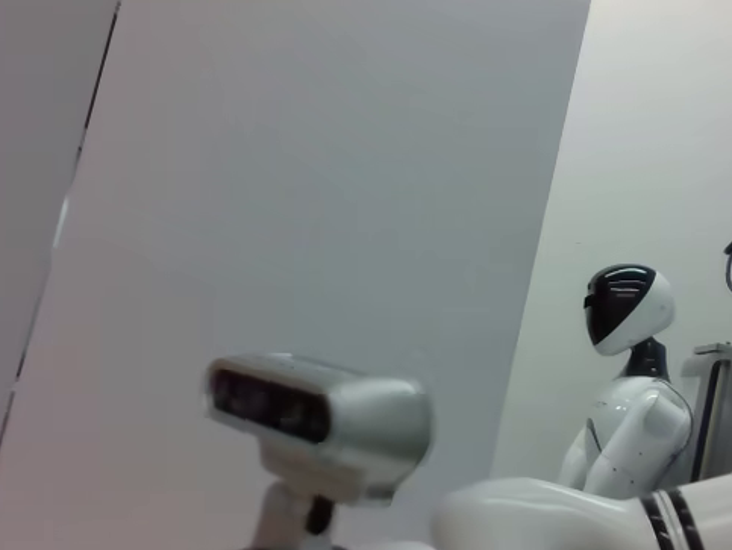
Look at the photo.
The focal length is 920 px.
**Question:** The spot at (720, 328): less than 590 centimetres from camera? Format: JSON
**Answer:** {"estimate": true}

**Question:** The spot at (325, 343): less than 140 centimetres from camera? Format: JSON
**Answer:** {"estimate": true}

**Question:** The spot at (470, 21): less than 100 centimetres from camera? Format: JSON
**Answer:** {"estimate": true}

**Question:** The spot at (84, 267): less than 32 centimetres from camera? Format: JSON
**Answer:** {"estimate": false}

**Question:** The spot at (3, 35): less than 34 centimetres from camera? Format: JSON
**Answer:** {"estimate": false}

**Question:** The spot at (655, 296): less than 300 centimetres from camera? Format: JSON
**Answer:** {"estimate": true}

